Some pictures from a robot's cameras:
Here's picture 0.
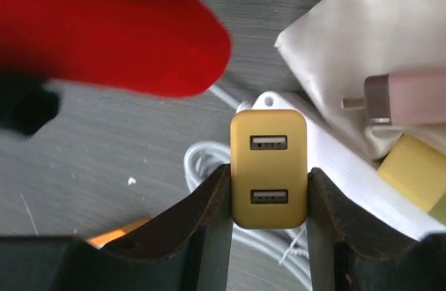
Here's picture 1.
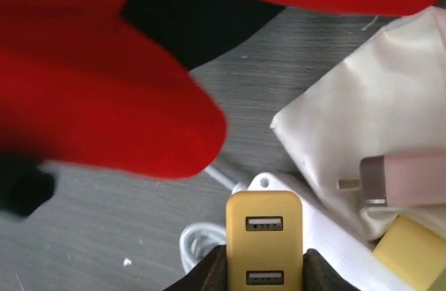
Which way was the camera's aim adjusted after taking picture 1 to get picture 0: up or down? Down
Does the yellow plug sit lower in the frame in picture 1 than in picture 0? Yes
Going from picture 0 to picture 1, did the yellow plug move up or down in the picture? Down
